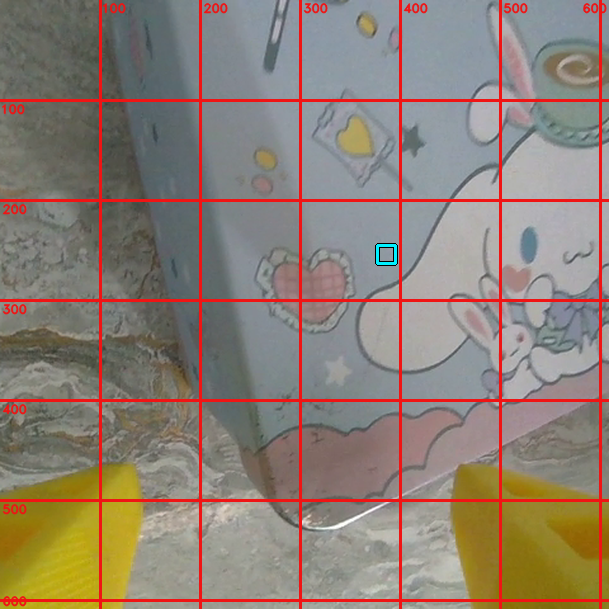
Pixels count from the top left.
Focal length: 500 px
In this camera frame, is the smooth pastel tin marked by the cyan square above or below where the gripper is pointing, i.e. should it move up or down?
Up.
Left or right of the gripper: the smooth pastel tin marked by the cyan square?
Right.
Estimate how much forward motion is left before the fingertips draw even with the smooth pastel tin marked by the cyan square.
Approx. 22 mm.
